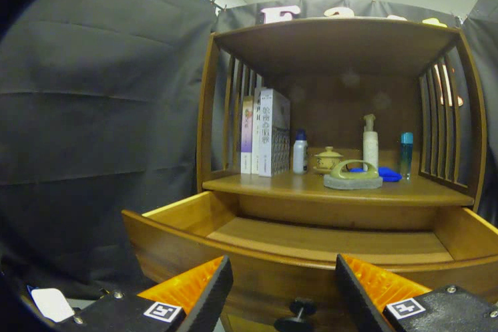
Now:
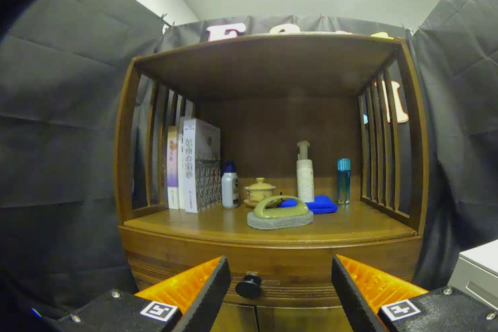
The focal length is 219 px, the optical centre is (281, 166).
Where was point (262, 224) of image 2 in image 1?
[339, 184]
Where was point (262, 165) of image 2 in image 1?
[329, 136]
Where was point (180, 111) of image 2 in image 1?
[252, 84]
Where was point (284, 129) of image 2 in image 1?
[351, 104]
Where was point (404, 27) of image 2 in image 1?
[453, 14]
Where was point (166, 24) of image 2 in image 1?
[218, 7]
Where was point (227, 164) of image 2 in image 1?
[299, 132]
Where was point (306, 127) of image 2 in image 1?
[370, 103]
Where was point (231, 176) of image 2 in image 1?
[303, 144]
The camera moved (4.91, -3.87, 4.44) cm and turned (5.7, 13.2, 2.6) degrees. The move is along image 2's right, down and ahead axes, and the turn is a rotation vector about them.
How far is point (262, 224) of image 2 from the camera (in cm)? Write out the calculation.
In image 1: (339, 184)
Lens distortion: too large to triangulate
Depth by eye ≈ 36.1 cm
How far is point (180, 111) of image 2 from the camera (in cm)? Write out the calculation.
In image 1: (252, 84)
Lens distortion: too large to triangulate
Depth by eye ≈ 56.6 cm
